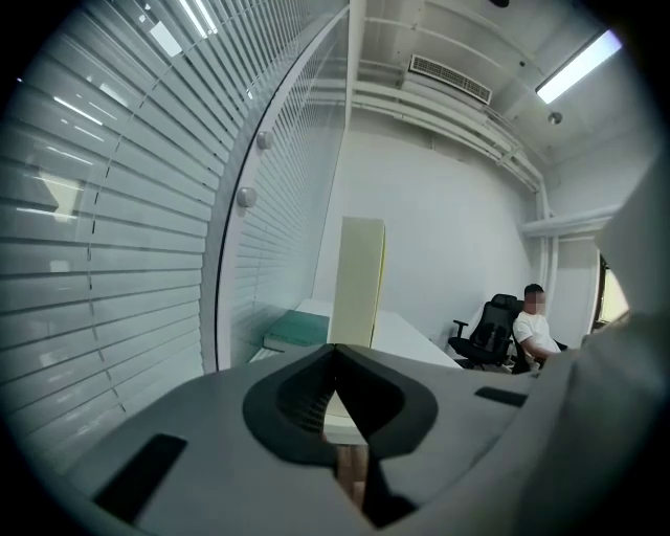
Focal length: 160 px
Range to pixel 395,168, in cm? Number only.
143.4
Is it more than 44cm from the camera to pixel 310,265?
Yes
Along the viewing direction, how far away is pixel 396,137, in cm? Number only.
144.1
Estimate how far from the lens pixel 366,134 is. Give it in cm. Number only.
139.5
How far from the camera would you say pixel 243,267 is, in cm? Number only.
31.6
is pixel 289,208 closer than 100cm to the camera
Yes
